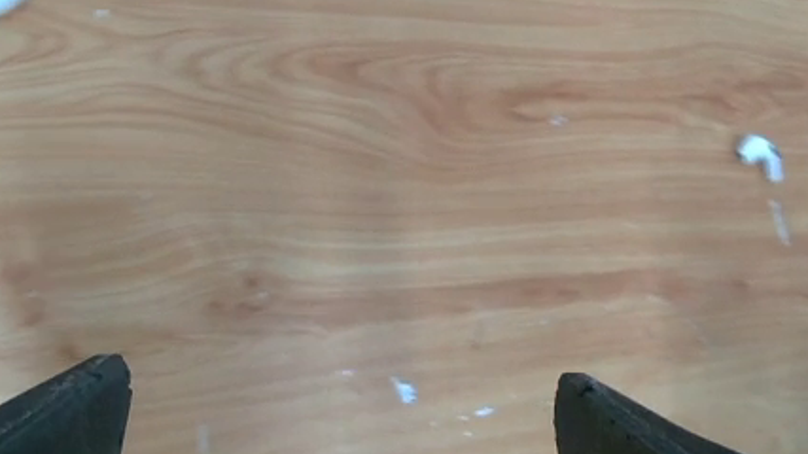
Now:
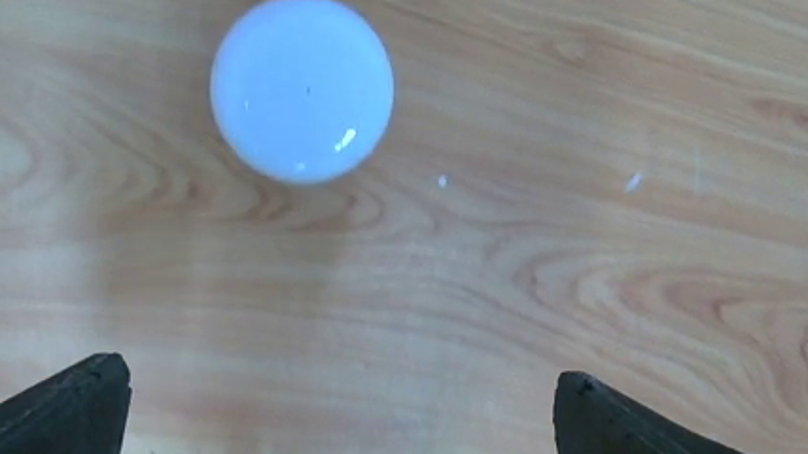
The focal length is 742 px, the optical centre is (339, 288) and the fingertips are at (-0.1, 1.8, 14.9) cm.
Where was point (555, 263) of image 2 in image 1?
[212, 56]
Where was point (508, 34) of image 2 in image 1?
out of view
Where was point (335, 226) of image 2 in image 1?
[30, 56]
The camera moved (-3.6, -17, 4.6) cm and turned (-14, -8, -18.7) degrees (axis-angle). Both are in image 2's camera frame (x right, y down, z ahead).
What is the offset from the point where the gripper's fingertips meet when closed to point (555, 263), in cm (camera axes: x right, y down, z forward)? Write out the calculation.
Same point in image 1: (212, 56)
Lens distortion: small
With the camera's turn undone = (212, 56) rotated by (14, 8, 18.7) degrees = (428, -174)
Shift in y = -174 - 263 = -437 px
Pixels from centre = -174 - 288 = -462 px
Depth = (focal length * move down - pixels from centre * move ahead) / shift = (742 * (-17) - (-462) * 4.6) / (-437) = (-12614 - (-2125.2)) / (-437) = -10488.8 / (-437) = 24.0 cm
Right of the camera = (x - centre x) * depth / focal length = (555 - 339) * 24.0 / 742 = 7.0 cm
Down from the camera = (y - centre y) * depth / focal length = (263 - 288) * 24.0 / 742 = -0.8 cm
Offset = (right, down, depth) - fingertips = (7.0, -0.8, 24.0) - (-0.1, 1.8, 14.9) = (7.1, -2.6, 9.1) cm
Between the fingers? no
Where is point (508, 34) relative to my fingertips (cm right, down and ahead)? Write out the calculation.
Same point in image 1: out of view, so can't triangulate
Depth by eye ≈ 21.9 cm
Right of the camera = (x - centre x) * depth / focal length = (508 - 339) * 21.9 / 742 = 5.0 cm
Down from the camera = (y - centre y) * depth / focal length = (34 - 288) * 21.9 / 742 = -7.5 cm
Offset = (right, down, depth) - fingertips = (5.0, -7.5, 21.9) - (-0.1, 1.8, 14.9) = (5.1, -9.3, 7.0) cm
Between the fingers? no
